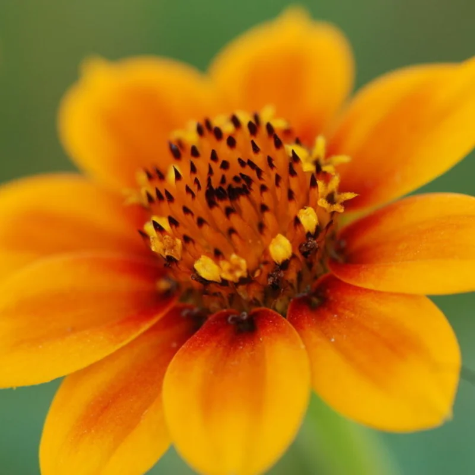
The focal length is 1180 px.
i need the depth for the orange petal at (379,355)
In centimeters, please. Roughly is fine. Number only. 6
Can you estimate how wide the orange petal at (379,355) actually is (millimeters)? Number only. 10
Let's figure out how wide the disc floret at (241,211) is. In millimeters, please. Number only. 13
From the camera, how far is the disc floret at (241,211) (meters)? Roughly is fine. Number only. 0.07
